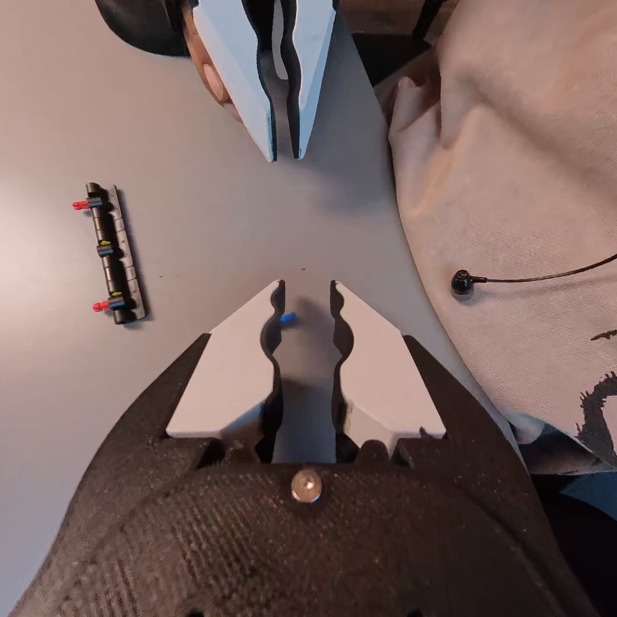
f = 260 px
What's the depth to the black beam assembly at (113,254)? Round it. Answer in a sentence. Measured from the camera, the black beam assembly at (113,254) is 15 centimetres away.
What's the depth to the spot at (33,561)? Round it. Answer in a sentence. The distance between the lens and the spot at (33,561) is 11 centimetres.
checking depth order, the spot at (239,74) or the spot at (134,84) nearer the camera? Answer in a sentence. Weighing the spot at (239,74) against the spot at (134,84) for camera distance, the nearer is the spot at (239,74).
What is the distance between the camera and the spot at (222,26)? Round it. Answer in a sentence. In this image, the depth of the spot at (222,26) is roughly 11 centimetres.
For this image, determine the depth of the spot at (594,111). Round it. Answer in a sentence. Along the camera's viewing axis, the spot at (594,111) is 11 centimetres out.
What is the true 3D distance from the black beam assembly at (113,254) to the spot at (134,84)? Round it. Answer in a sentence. The distance from the black beam assembly at (113,254) to the spot at (134,84) is 13 centimetres.
